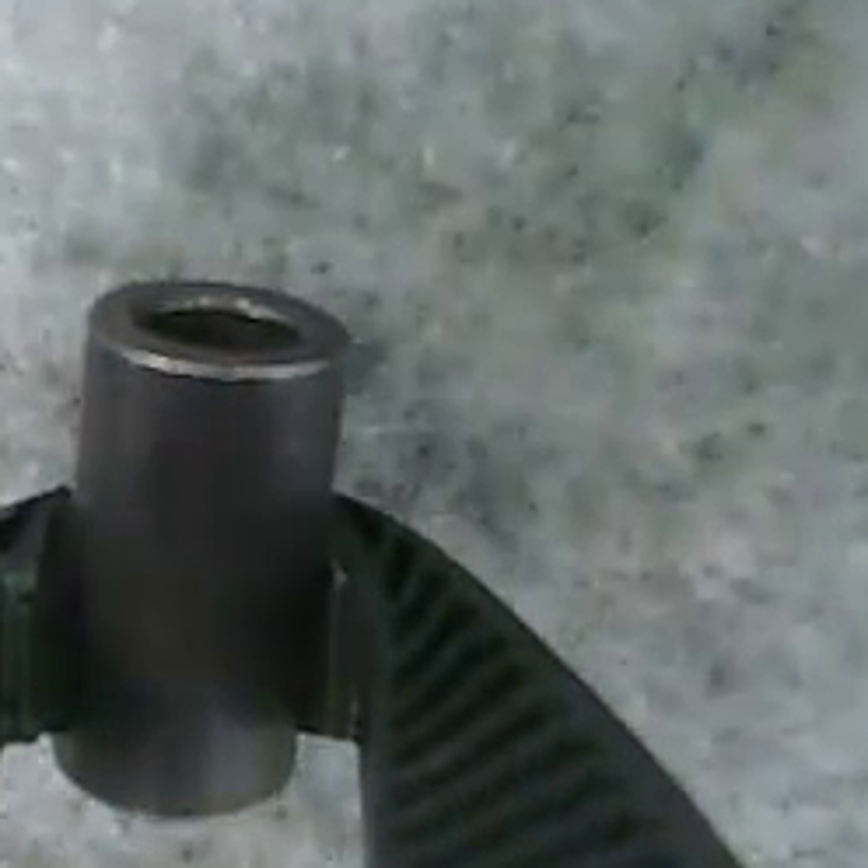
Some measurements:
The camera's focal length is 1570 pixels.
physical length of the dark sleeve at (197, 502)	4cm
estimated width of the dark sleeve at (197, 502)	2cm
